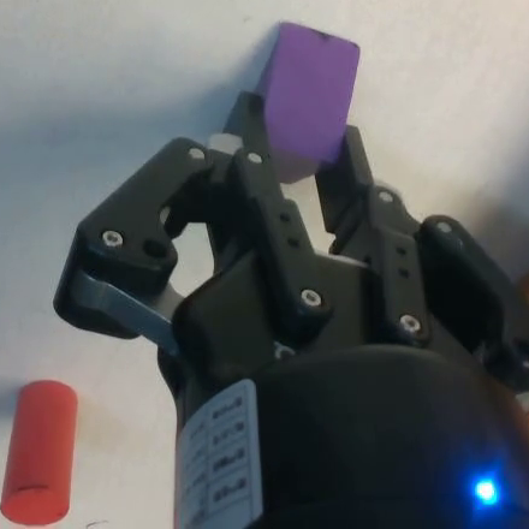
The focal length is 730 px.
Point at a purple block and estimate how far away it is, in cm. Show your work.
Position in the image: (308, 78)
Edge pixels: (286, 182), (317, 31)
Span in the image = √((317 - 286)² + (182 - 31)²) = 154 px
Real span ≈ 5.4 cm
Depth = focal length · real span / span in the image = 730 · 5.4 / 154 = 25.6 cm
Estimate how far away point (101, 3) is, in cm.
23.5
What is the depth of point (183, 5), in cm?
23.7
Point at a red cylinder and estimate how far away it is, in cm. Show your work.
Position in the image: (41, 453)
Edge pixels: (8, 450), (72, 455)
Span in the image = √((72 - 8)² + (455 - 450)²) = 64 px
Real span ≈ 2.8 cm
Depth = focal length · real span / span in the image = 730 · 2.8 / 64 = 31.9 cm
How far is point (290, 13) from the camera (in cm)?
24.0
